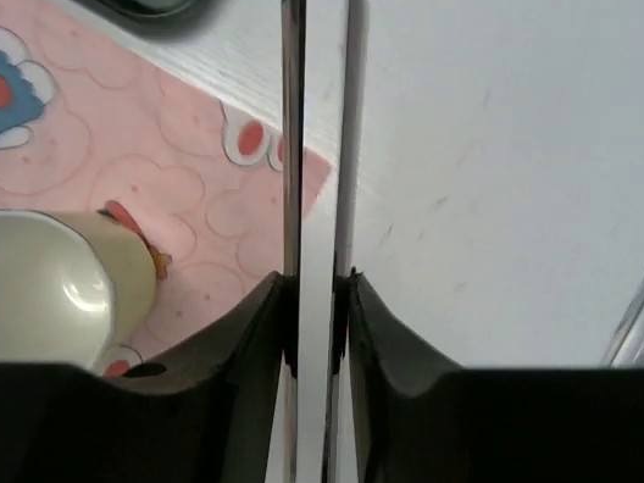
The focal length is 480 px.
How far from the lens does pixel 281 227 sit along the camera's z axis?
1.039 feet

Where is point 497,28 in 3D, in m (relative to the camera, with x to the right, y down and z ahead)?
(0.121, -0.148, 0.322)

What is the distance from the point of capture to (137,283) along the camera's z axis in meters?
0.266

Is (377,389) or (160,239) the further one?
(160,239)

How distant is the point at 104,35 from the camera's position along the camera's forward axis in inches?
11.80

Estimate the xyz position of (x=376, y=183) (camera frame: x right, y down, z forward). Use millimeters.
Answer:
(37, -39, 321)

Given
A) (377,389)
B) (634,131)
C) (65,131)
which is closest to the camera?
(377,389)

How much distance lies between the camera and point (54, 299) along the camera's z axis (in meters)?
0.235

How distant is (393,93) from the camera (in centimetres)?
31.8

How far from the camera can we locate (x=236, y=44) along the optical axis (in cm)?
30.7

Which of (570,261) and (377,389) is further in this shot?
(570,261)

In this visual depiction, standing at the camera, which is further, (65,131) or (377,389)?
(65,131)

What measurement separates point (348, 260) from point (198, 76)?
0.154 m

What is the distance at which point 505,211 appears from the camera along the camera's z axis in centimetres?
33.0

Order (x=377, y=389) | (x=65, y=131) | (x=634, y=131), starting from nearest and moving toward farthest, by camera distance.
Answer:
1. (x=377, y=389)
2. (x=65, y=131)
3. (x=634, y=131)

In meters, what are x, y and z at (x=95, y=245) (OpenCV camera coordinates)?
(-0.100, 0.002, 0.214)

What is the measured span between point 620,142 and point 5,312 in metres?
0.395

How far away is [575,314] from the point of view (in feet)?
1.113

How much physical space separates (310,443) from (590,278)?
23.1 centimetres

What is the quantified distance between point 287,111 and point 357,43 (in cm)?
6.6

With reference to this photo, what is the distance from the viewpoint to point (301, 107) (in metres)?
0.313

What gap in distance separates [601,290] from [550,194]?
0.081 metres

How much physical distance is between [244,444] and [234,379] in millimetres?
17
